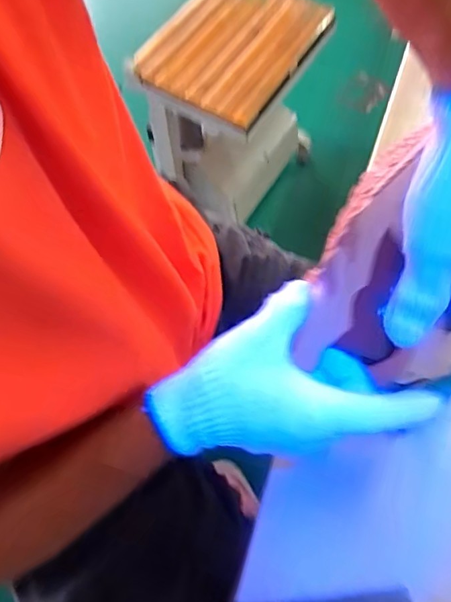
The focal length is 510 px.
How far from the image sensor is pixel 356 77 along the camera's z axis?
1579 mm

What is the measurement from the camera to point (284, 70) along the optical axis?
0.95m

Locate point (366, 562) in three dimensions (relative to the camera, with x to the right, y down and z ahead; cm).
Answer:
(10.6, 19.3, 40.4)

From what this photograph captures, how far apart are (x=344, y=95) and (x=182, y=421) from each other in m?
1.53

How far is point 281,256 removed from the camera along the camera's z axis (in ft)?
2.16

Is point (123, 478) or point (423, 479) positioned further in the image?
point (423, 479)

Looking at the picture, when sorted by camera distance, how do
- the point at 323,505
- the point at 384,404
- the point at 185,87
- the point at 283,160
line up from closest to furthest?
the point at 384,404 < the point at 323,505 < the point at 185,87 < the point at 283,160

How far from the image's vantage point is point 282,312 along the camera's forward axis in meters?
0.37

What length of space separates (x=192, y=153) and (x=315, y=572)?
36.21 inches

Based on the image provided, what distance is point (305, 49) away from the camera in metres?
0.97

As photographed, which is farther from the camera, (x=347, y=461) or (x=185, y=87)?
(x=185, y=87)

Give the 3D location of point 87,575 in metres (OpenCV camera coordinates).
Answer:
(-0.134, 0.264, 0.527)

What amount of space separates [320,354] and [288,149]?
44.01 inches

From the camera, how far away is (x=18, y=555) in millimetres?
397

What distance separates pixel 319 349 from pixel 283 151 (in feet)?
3.65

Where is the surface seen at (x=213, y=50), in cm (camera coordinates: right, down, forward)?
(-2.5, -49.9, 96.9)

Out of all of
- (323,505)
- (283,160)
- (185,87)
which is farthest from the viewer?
(283,160)

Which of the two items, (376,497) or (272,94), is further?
(272,94)

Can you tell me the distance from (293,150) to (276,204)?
6.21 inches

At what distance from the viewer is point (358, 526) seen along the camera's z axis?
0.41 meters

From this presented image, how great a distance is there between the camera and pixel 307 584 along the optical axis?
39.7 centimetres

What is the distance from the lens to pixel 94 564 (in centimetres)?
53.2

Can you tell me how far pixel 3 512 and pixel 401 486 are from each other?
0.30 m
